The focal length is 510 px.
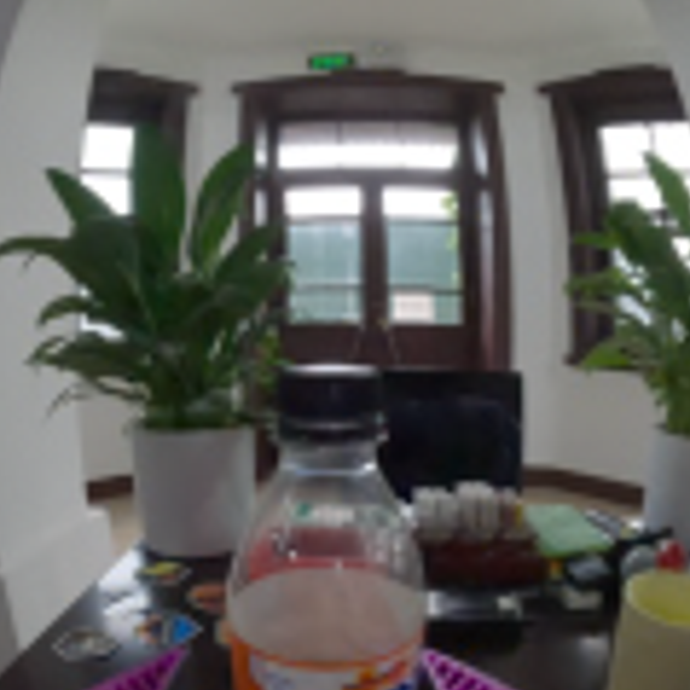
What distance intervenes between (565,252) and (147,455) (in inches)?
133.69

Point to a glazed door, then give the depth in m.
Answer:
(373, 217), 3.818 m

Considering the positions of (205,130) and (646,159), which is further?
(205,130)

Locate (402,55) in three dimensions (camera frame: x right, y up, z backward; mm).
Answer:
(482, 2258, -3377)

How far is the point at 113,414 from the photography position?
345.9cm

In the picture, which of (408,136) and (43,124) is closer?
(43,124)

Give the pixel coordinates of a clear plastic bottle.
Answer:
(327,623)

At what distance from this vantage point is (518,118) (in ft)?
10.907

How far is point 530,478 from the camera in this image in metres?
3.398

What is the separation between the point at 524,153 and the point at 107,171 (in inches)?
121.43

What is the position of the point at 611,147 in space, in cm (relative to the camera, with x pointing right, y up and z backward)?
(199.2, 158.9, -318.7)

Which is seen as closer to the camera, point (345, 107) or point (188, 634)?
point (188, 634)

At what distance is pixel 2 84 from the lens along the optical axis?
3.211ft

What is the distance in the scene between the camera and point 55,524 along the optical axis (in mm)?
1275

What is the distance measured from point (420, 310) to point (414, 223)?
0.675 meters

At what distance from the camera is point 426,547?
52.5cm

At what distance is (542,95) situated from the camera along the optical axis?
10.783ft

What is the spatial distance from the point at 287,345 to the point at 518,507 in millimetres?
3418

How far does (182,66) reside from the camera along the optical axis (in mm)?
3447

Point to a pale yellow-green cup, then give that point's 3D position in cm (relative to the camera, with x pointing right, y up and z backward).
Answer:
[669, 640], at (21.5, -16.9, -22.9)
